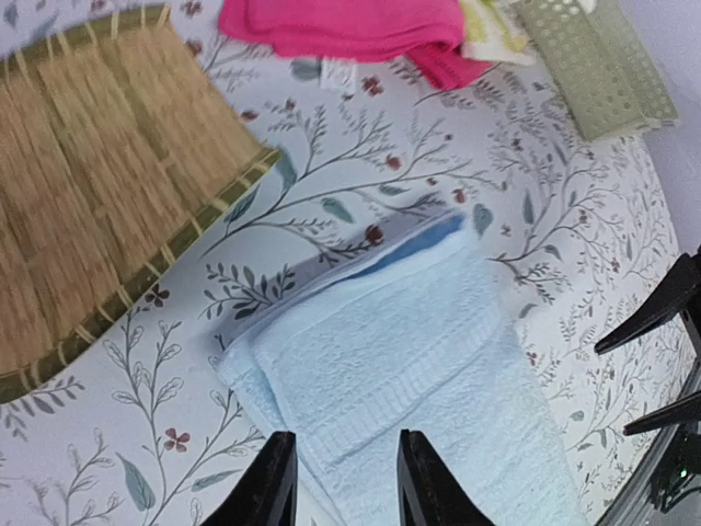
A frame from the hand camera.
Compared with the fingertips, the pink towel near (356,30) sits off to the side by 0.005 m right.
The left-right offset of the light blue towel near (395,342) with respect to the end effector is 0.027 m right.
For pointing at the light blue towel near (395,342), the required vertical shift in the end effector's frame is down.
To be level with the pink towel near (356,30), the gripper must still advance 0.209 m.
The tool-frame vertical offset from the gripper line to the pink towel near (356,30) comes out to 0.132 m up.
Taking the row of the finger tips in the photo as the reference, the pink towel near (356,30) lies above it.
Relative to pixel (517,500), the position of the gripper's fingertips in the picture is higher.
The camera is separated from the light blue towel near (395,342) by 0.209 m.
